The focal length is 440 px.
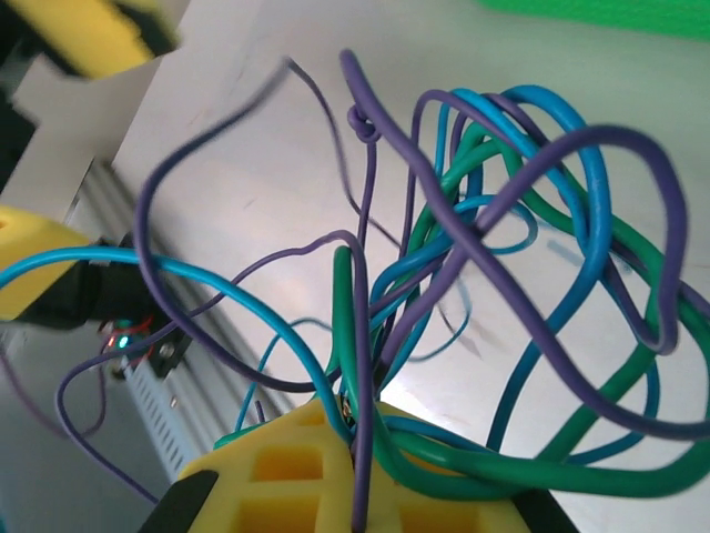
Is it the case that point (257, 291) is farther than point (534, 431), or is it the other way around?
point (257, 291)

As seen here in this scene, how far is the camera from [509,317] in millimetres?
251

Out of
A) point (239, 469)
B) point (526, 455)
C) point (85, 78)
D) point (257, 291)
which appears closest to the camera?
point (239, 469)

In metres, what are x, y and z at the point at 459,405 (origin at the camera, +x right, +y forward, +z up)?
(0.064, 0.259, -0.083)

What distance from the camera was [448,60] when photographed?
0.312 metres

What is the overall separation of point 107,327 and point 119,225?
0.159m

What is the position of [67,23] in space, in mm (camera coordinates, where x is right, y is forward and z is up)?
(-92, 140, 78)

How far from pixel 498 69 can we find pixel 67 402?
2.044 feet

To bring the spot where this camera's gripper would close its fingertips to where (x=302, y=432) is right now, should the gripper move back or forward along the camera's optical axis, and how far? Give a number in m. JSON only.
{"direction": "back", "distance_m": 0.019}

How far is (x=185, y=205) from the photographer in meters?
0.486

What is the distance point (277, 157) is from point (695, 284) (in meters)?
0.327

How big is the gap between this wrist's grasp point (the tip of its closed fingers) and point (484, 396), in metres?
0.179

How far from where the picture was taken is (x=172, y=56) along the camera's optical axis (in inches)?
22.83

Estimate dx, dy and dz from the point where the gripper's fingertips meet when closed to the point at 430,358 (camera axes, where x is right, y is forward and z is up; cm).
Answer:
(4.8, 18.2, -2.4)

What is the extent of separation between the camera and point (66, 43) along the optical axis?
0.150 m

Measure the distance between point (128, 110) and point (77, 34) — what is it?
58.5 centimetres

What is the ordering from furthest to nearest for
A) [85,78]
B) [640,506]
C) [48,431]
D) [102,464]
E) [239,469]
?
[48,431] > [102,464] > [640,506] > [85,78] > [239,469]

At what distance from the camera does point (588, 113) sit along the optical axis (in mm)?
247

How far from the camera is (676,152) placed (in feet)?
0.715

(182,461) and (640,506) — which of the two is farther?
(182,461)

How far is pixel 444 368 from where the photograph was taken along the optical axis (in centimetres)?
26.9

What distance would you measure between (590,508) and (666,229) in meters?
0.142

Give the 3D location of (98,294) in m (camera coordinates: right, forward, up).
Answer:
(-0.246, 0.417, -0.027)

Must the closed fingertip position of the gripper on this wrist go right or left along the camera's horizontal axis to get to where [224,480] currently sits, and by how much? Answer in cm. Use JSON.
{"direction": "left", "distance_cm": 2.0}

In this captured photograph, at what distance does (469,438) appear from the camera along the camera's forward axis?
0.252 meters

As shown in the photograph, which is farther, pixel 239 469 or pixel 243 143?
pixel 243 143

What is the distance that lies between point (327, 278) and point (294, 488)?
0.919 feet
